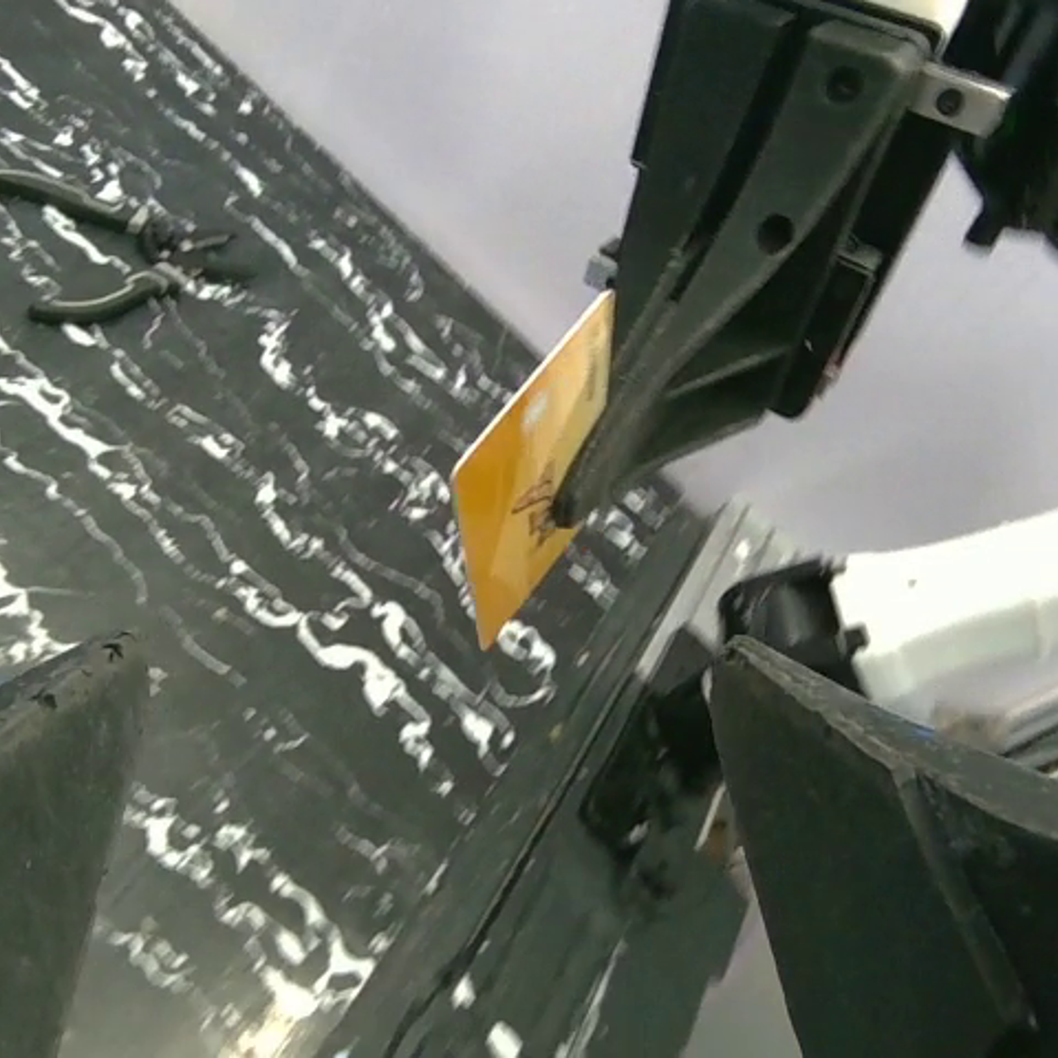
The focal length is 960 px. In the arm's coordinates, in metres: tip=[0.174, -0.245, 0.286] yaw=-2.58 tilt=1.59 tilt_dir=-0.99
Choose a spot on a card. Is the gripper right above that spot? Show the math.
Card: pixel (514, 463)
Where the gripper would land: (13, 1036)
Gap right in the picture ~ 0.024 m
Gap up in the picture ~ 0.059 m
Picture right, in the arm's axes = (cos(yaw), sin(yaw)) = (cos(-2.58), sin(-2.58)) = (-0.846, -0.533)
Picture up, in the arm's axes = (-sin(yaw), cos(yaw)) = (0.533, -0.846)
Move = gap right * picture right + gap up * picture up = 0.024 * (-0.846, -0.533) + 0.059 * (0.533, -0.846) = (0.011, -0.063) m
Target = tip + move = (0.174, -0.245) + (0.011, -0.063) = (0.185, -0.308) m
Length of the move = sqrt(0.011**2 + (-0.063)**2) = 0.064 m
Lined up (within 0.02 m)? 0.064 >= 0.02, so no
